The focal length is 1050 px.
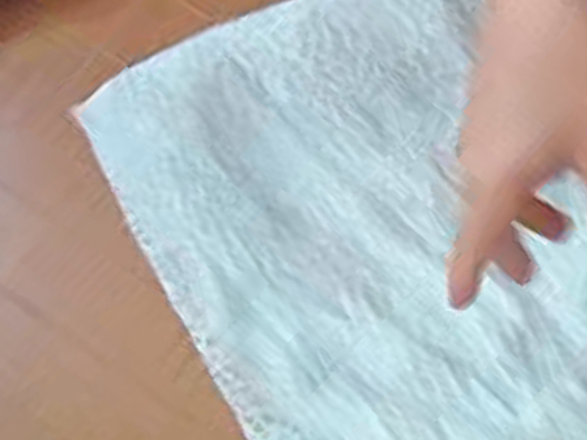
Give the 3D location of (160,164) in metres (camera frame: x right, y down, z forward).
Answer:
(-0.069, -0.029, 0.556)

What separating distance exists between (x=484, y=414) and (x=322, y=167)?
6.12 inches

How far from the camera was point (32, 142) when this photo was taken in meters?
0.610

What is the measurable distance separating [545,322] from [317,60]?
184mm

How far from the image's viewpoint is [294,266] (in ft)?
1.806

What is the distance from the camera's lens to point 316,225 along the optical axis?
553 mm

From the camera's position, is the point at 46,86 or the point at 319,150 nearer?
the point at 319,150

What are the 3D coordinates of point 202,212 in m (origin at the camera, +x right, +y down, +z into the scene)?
(-0.047, -0.003, 0.554)

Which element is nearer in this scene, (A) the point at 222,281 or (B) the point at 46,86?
(A) the point at 222,281

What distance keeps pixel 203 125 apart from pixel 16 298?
140 millimetres

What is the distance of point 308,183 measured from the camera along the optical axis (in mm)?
555

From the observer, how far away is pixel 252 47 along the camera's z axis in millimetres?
571

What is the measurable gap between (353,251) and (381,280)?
0.070 feet

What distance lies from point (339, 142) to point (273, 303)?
0.092 metres

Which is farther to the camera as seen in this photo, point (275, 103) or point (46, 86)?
point (46, 86)

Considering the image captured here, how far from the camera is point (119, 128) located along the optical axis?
0.565m

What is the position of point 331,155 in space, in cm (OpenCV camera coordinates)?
(2.0, -3.4, 55.6)

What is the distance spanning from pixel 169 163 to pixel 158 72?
0.179 feet

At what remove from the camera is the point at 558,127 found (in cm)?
34.0

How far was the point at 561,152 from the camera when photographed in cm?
34.4

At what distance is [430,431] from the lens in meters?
0.504
